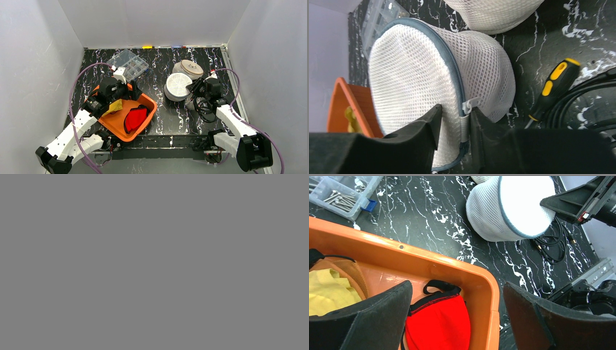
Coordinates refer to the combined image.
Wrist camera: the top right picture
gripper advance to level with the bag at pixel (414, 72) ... 3.1 cm
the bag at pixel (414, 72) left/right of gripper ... Left
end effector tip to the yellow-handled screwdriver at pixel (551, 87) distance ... 11.8 cm
